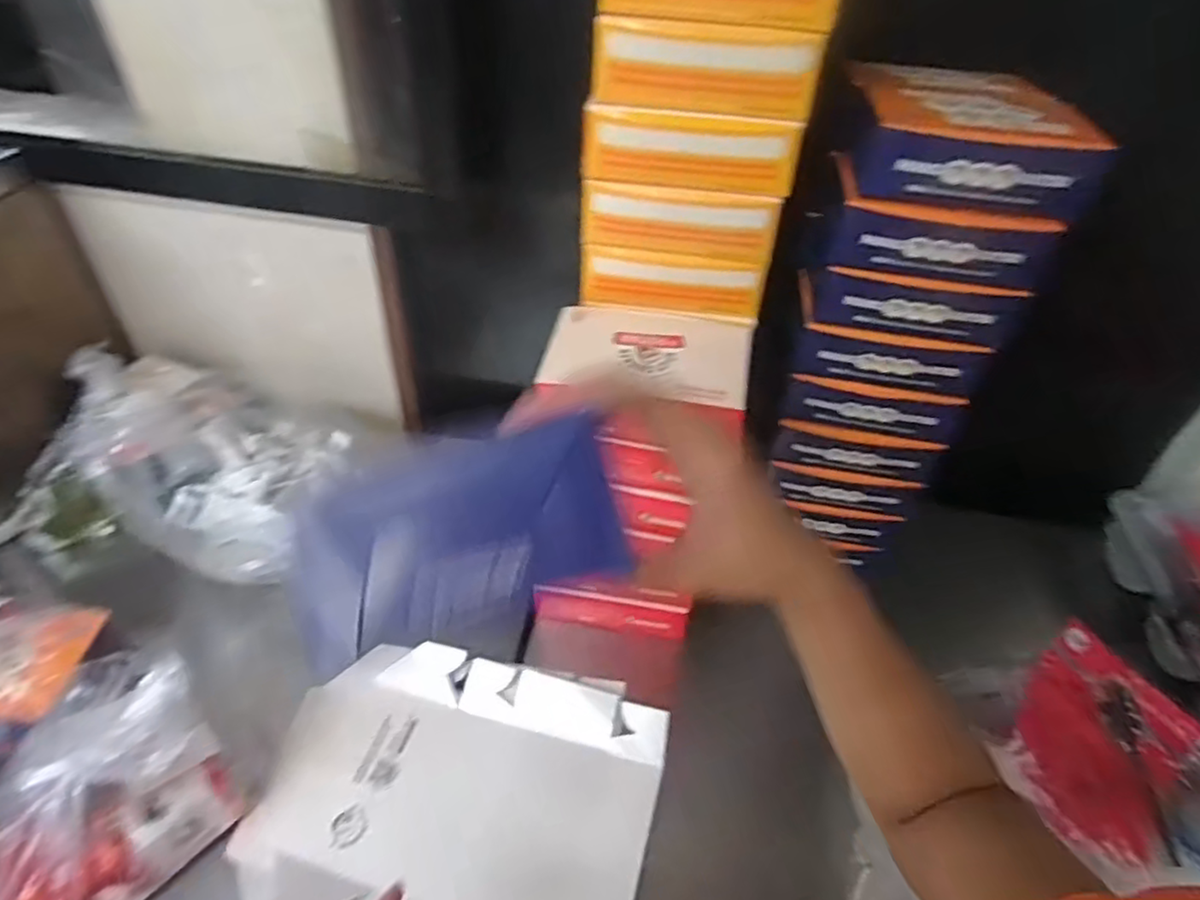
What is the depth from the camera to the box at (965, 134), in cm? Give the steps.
Edges: (852, 125), (1113, 160)
True size parallel to the image plane: about 23.2 cm
Size in pixels = sqrt((1113 - 852)^2 + (160 - 125)^2) = 263 px
Focal length: about 680 px
Depth = focal length * true size / size in pixels = 680 * 23.2 / 263 = 60.0 cm
